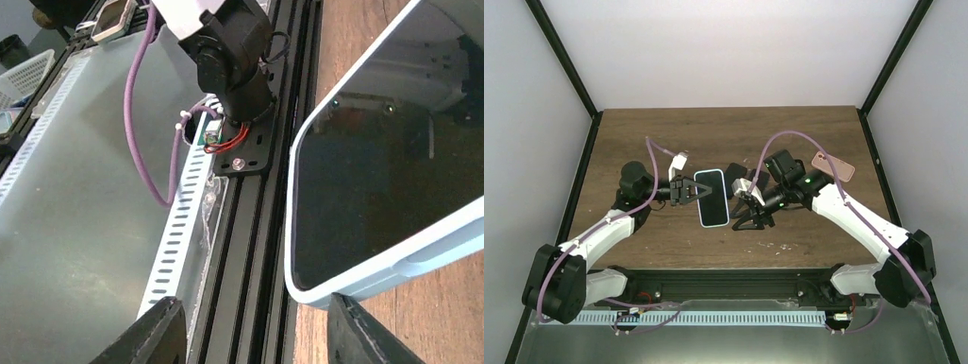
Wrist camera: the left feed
### Which of pixel <175, 236> or pixel <13, 248> is the shorter distance from the camera?
Pixel <175, 236>.

### Which one's nearer, pixel <323, 225> or pixel <137, 289>?
Pixel <323, 225>.

### Which is nearer to the camera, would you say: pixel <372, 213> or pixel <342, 58>?
Pixel <372, 213>.

### Camera distance of pixel <109, 275>?
42.0 cm.

### how far is it pixel <372, 213> to pixel <175, 236>
34.5 cm.

